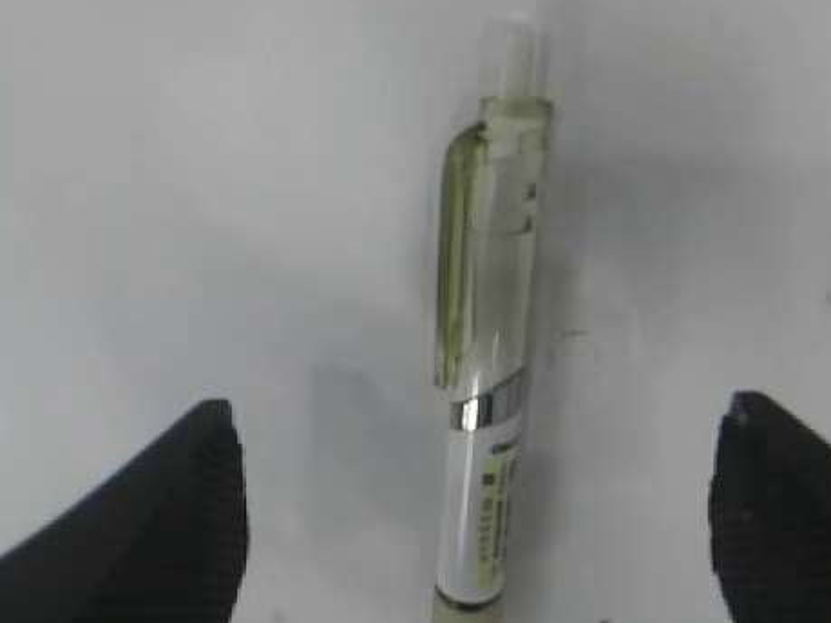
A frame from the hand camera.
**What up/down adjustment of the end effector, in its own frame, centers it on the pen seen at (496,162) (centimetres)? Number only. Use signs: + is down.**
-2.9

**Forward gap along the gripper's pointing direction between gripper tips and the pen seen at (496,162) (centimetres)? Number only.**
2.3

